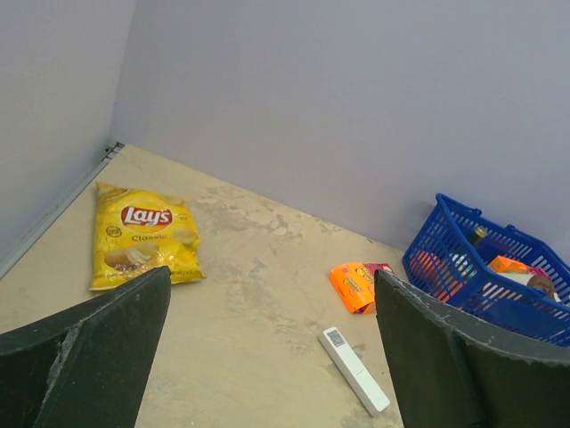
The distance from the camera to the spot at pixel (x=272, y=344) is 0.56 m.
The Euclidean distance from the spot at pixel (x=384, y=143) to the spot at pixel (x=108, y=123) measures 0.62 m.
Seen from the camera, the spot at pixel (x=384, y=143) lies at a depth of 0.81 m.
From where the picture was taken, the spot at pixel (x=222, y=259) is about 0.65 m away.
